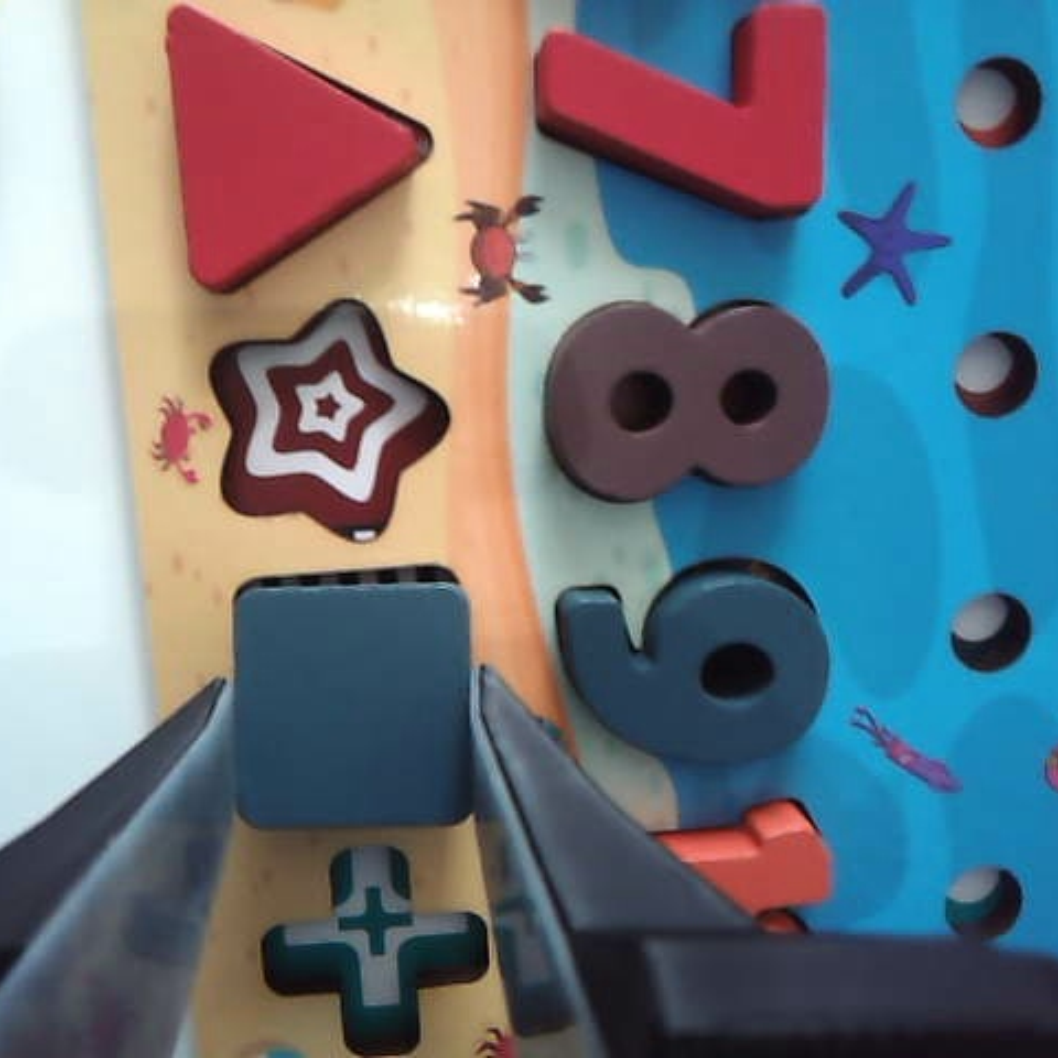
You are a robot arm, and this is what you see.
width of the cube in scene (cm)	3
